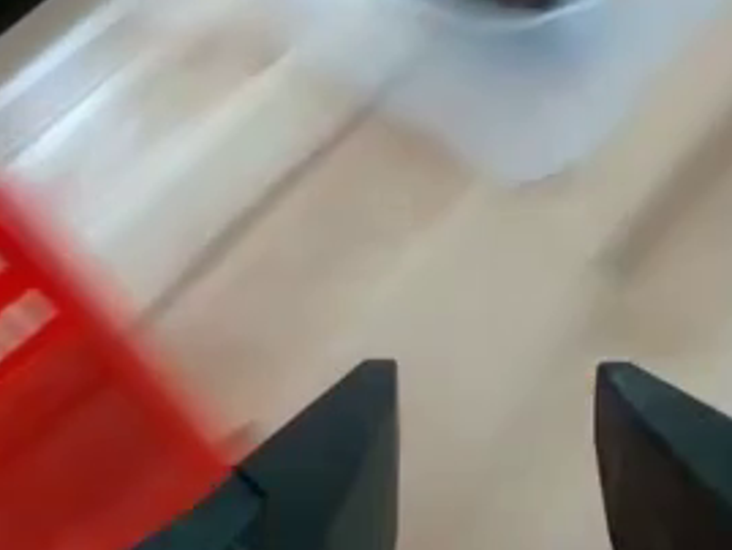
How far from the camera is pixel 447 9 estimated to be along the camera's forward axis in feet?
0.948

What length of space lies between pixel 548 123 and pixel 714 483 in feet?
0.693

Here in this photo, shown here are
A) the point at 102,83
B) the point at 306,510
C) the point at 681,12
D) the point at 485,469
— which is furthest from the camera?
the point at 102,83

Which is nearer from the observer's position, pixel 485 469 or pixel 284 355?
pixel 485 469

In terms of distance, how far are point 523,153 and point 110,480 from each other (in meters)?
0.152

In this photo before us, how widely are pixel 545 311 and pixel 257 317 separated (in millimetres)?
84

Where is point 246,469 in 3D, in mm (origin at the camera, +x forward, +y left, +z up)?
(76, 10, -16)

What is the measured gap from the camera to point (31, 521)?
0.804 ft

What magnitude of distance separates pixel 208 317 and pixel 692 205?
0.479 ft

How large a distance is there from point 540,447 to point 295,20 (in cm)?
17.2

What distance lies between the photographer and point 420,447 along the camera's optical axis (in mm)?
236

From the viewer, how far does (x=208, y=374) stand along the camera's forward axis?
25.7 cm

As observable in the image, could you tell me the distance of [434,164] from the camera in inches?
10.80

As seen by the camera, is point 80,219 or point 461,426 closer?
point 461,426

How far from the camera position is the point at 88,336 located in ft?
0.864

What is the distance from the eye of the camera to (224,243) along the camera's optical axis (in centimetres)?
27.6

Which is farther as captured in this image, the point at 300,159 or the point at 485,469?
the point at 300,159

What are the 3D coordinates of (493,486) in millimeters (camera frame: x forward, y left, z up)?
(228, -33, -54)

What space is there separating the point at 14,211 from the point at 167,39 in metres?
0.118

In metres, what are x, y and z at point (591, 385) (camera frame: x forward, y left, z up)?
(0.234, -0.061, -0.029)

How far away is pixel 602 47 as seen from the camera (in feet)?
0.916

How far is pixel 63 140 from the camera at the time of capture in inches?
12.08

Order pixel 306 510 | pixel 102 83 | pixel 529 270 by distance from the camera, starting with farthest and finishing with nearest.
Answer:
pixel 102 83 > pixel 529 270 > pixel 306 510
